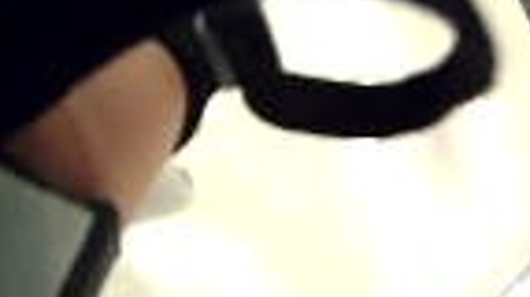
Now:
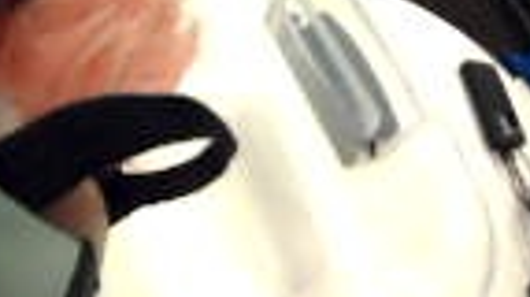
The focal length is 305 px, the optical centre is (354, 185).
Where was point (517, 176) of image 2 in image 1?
out of view
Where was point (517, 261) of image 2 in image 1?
out of view
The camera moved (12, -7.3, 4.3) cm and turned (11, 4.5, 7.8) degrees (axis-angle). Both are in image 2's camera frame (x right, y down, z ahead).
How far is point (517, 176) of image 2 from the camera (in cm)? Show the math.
In image 1: out of view, so can't triangulate
Estimated depth ~ 40.5 cm
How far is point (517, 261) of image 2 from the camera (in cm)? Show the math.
In image 1: out of view, so can't triangulate
Estimated depth ~ 37.0 cm
